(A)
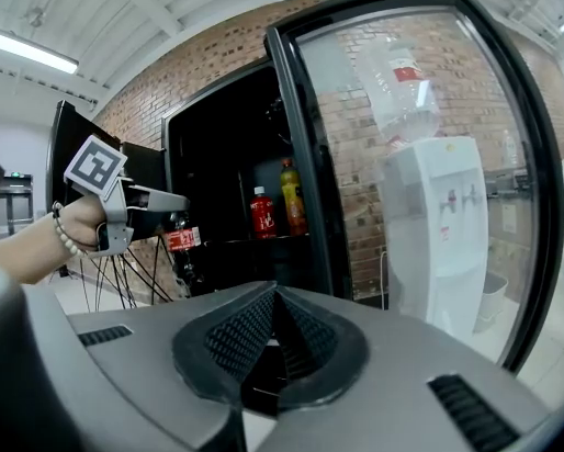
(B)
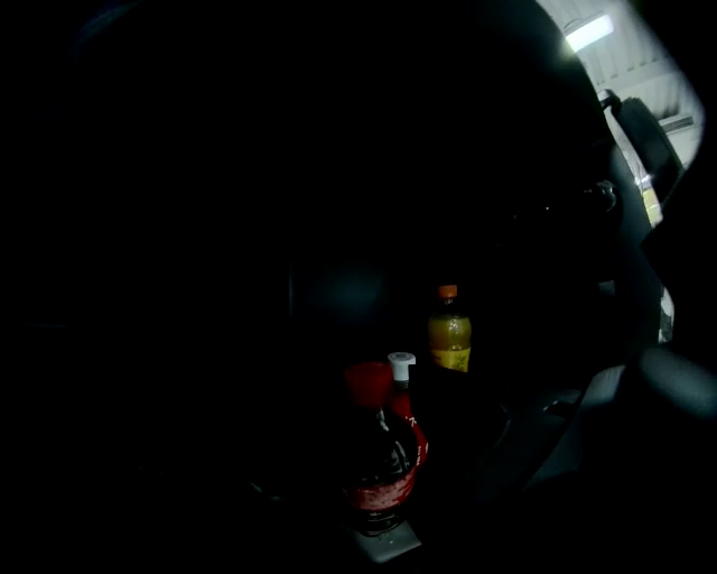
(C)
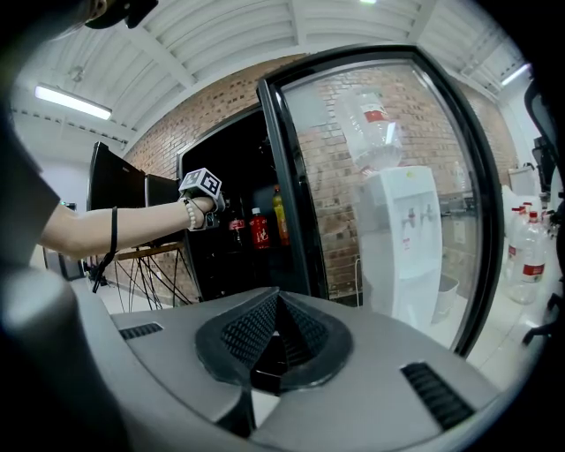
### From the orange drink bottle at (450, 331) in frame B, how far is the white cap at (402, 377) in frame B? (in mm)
100

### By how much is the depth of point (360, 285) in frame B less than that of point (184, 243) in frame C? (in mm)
91

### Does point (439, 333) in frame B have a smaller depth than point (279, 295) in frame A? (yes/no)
no

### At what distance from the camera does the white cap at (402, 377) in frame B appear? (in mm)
148

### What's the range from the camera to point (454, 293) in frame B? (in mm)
216

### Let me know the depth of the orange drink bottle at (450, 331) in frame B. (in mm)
204

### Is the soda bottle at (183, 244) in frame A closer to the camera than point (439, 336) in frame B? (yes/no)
no

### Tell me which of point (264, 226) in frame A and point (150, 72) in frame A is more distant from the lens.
point (150, 72) in frame A

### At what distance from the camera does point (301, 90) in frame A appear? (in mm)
177

